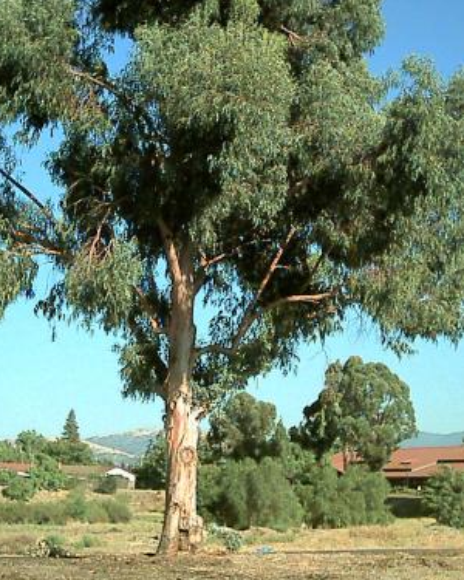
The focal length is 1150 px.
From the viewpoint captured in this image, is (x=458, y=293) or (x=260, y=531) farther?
(x=260, y=531)

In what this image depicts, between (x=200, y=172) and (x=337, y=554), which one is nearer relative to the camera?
(x=200, y=172)

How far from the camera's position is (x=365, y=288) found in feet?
82.0

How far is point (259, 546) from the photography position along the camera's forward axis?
3543 centimetres

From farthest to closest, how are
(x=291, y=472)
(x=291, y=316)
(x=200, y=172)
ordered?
(x=291, y=472) > (x=291, y=316) > (x=200, y=172)

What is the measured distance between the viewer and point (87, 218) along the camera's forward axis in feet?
80.7

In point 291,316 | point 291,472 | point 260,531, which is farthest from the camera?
point 291,472

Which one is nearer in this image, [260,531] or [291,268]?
[291,268]

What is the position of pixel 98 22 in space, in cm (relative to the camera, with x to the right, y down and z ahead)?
(-307, -614, 2608)

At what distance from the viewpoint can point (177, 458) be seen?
82.7 ft

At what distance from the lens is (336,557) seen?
27.8 m

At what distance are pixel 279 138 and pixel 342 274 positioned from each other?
445 centimetres

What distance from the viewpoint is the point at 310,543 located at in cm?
4254

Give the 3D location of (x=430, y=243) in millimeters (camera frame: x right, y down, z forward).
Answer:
(4242, -994, 24633)

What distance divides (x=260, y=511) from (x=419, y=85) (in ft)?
115

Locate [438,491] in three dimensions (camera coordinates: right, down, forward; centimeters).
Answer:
(1072, 1045, 6021)

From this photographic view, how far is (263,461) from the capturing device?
2323 inches

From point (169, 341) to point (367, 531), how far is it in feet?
93.1

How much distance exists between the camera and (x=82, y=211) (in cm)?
2491

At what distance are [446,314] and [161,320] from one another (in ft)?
21.0

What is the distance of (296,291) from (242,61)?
6866 mm

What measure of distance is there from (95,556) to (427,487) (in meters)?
39.3

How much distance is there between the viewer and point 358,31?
26.5 metres
